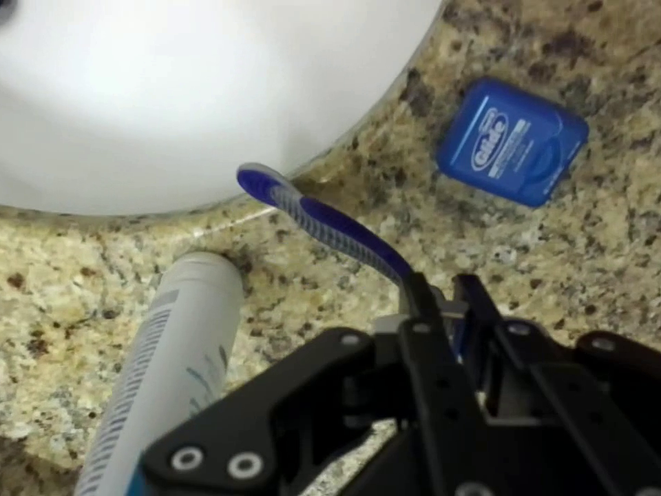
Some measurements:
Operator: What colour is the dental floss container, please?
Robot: The dental floss container is blue.
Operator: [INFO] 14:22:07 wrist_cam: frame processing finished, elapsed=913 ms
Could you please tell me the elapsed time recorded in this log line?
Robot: The recorded elapsed time is 913 ms.
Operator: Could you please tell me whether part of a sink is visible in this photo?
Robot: Yes, part of a sink is visible at the upper left.
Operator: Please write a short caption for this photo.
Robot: Robot gripper among toiletries by a sink
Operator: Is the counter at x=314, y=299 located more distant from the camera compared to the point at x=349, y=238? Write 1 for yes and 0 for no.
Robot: 1
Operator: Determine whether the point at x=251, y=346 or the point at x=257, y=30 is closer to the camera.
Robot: The point at x=257, y=30
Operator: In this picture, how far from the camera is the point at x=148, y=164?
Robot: 23.2 centimetres
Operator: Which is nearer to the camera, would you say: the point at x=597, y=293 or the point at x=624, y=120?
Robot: The point at x=624, y=120
